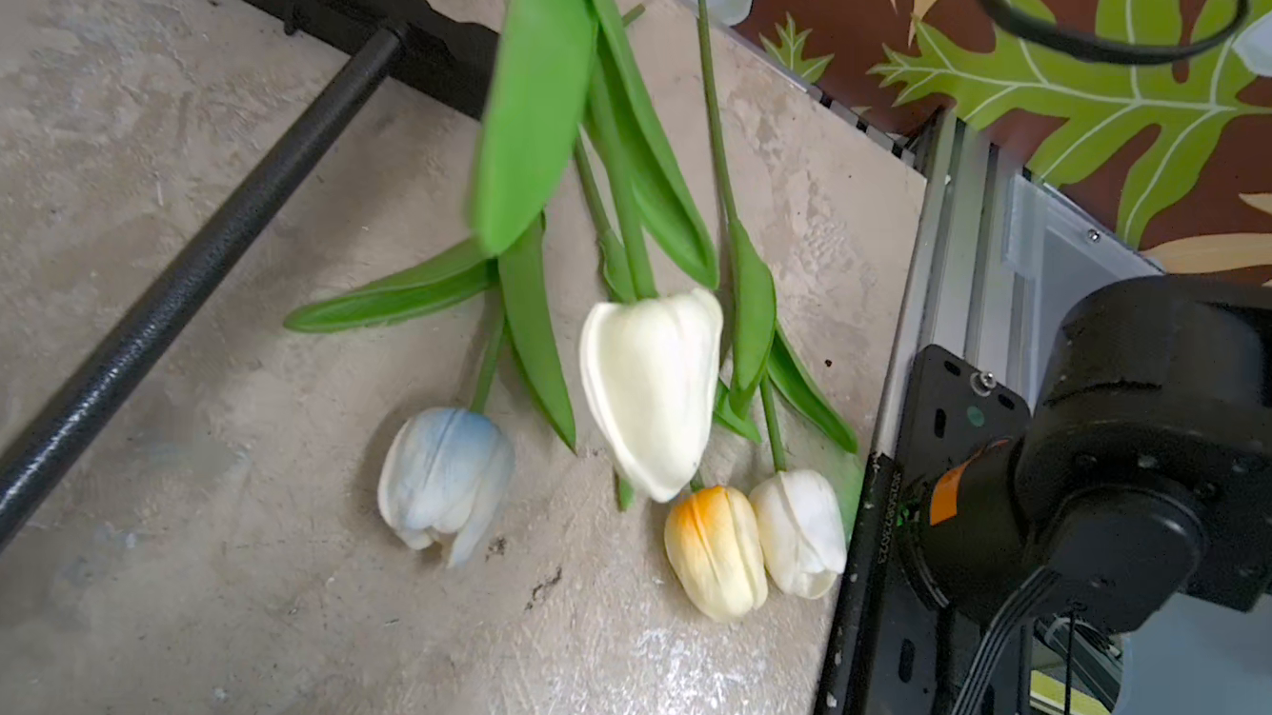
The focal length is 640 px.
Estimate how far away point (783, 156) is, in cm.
37.0
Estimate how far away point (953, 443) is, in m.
0.315
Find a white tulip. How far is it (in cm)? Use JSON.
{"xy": [654, 386], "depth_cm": 15.0}
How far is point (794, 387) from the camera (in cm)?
29.5
